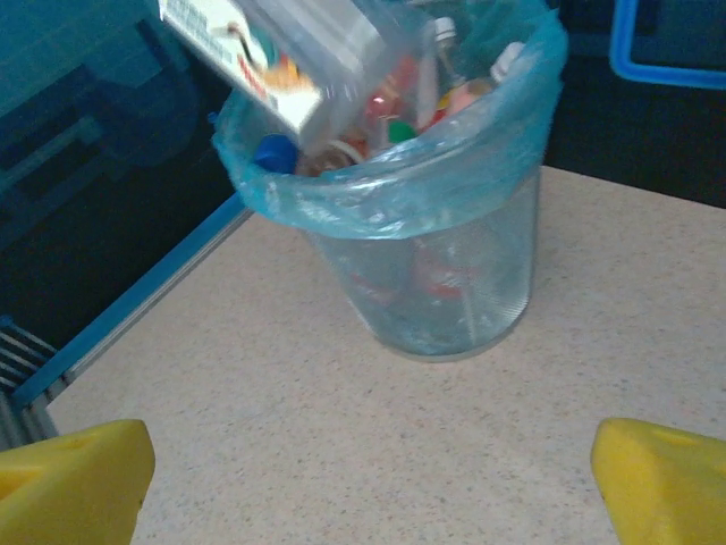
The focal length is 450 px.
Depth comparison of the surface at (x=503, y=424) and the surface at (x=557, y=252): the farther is the surface at (x=557, y=252).
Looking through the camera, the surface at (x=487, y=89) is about 313 millimetres away.
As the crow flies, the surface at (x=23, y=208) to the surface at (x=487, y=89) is 640 millimetres.
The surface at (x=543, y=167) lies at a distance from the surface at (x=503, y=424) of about 379 millimetres.
